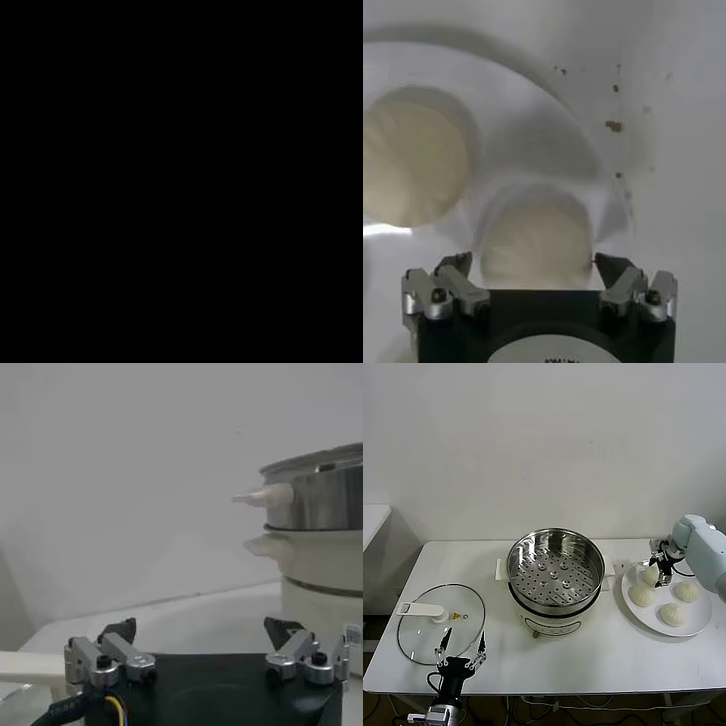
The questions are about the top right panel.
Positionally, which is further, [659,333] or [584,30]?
[584,30]

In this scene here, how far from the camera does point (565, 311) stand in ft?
0.487

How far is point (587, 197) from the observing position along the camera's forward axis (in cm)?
24.3

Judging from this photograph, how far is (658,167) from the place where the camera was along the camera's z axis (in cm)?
26.9

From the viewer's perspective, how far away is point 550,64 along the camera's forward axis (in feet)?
0.801

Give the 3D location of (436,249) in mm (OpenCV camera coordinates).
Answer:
(-76, 47, 223)

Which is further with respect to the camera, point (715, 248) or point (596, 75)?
point (715, 248)

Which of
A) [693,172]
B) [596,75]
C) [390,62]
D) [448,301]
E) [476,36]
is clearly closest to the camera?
[448,301]

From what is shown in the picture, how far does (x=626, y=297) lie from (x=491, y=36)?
192 millimetres

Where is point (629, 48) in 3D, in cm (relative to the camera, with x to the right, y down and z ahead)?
(6.5, -10.3, 26.0)

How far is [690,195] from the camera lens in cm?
27.7

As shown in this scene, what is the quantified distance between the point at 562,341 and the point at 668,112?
8.16 inches

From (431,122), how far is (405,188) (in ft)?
0.149

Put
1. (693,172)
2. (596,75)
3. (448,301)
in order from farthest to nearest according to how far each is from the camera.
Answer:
(693,172)
(596,75)
(448,301)

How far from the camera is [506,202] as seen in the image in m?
0.232

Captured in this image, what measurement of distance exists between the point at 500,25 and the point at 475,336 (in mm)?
204

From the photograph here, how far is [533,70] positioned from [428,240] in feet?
0.472

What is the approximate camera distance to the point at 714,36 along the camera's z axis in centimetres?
27.8

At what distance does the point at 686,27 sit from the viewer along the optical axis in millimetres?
271

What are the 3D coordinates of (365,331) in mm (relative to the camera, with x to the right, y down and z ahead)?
(-122, 102, 211)

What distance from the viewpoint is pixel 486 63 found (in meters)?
0.211

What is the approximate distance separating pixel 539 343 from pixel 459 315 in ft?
0.131

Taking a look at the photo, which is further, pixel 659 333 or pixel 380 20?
pixel 380 20
